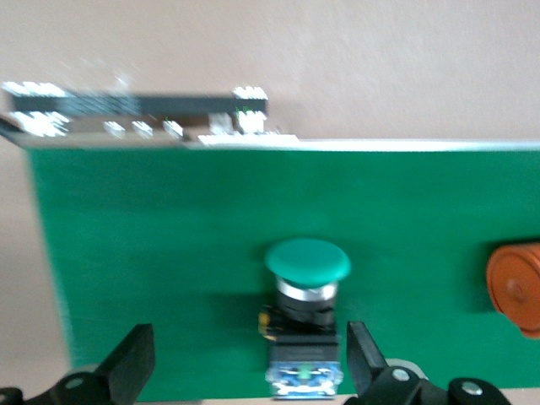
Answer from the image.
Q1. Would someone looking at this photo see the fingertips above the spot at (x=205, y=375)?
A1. yes

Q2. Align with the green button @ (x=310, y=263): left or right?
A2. right

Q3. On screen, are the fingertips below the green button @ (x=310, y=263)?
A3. yes

